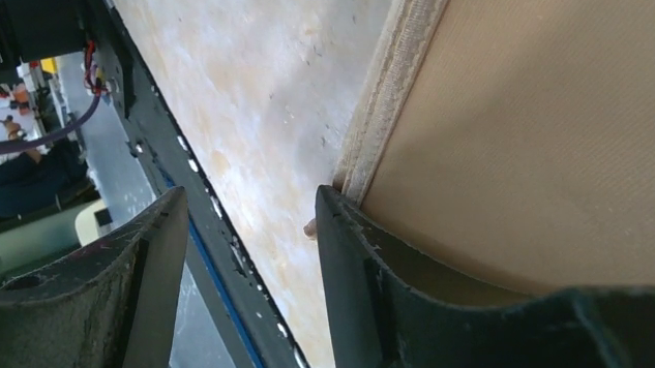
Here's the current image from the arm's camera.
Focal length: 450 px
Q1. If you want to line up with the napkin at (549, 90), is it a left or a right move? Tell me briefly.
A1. Right!

